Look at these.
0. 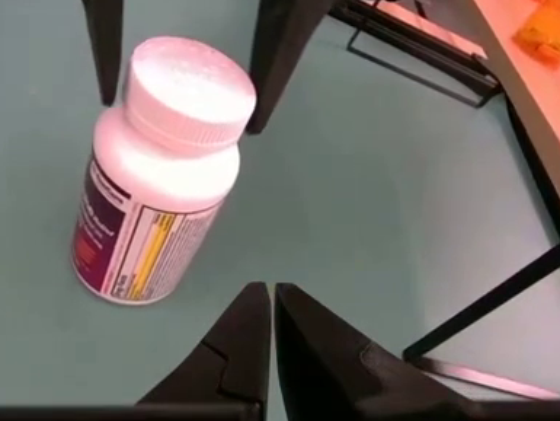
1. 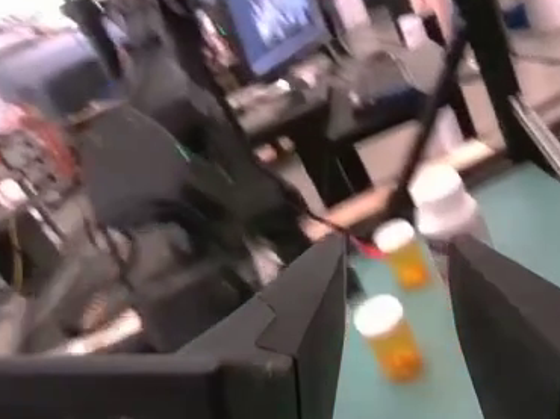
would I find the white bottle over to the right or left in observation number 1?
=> Right
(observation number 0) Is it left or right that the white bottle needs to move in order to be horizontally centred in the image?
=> Right
